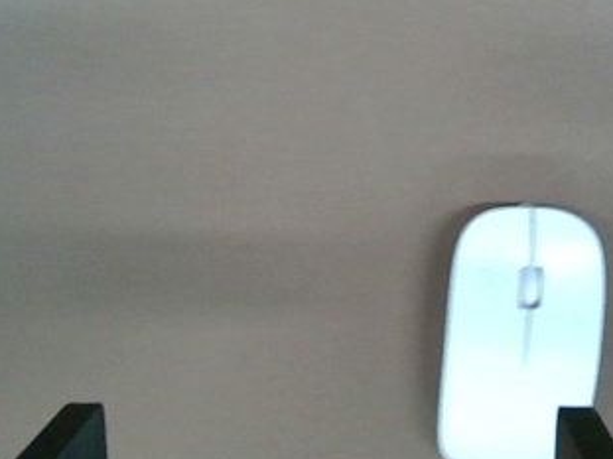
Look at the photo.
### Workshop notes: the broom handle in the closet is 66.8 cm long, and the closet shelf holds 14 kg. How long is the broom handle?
The broom handle is 66.8 cm long.

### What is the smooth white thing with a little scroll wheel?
A computer mouse

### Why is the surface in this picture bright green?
The surface isn't bright green; it's a plain greyish brown.

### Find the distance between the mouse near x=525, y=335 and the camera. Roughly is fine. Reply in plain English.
28 cm or so.

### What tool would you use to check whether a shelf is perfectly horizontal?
A spirit level

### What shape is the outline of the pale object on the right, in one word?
Oblong

